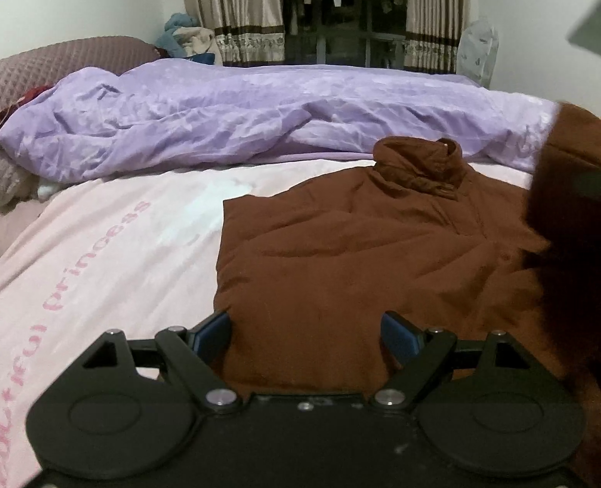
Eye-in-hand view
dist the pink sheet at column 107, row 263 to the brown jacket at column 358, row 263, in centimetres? 25.8
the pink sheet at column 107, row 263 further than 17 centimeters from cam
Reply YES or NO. YES
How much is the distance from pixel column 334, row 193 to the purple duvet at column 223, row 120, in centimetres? 27.4
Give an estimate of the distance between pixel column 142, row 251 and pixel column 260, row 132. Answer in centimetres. 25.8
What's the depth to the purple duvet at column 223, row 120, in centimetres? 44.7
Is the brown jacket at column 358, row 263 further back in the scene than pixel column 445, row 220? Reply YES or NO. NO
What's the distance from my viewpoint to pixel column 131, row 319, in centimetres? 20.7
